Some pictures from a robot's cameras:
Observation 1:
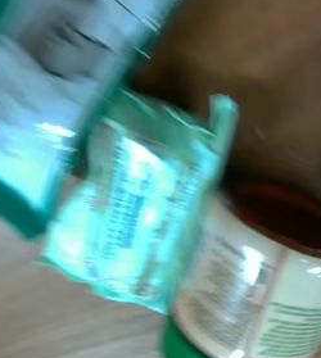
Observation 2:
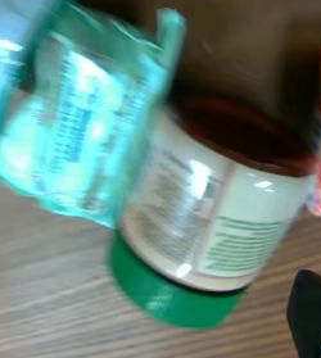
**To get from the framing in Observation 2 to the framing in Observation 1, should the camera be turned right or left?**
left

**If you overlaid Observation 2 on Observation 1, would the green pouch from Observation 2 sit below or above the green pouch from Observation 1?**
above

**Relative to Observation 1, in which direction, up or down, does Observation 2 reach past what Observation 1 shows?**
down

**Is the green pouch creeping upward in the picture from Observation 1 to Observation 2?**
yes

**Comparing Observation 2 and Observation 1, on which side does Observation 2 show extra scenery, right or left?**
right

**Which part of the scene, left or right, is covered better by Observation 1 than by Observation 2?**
left

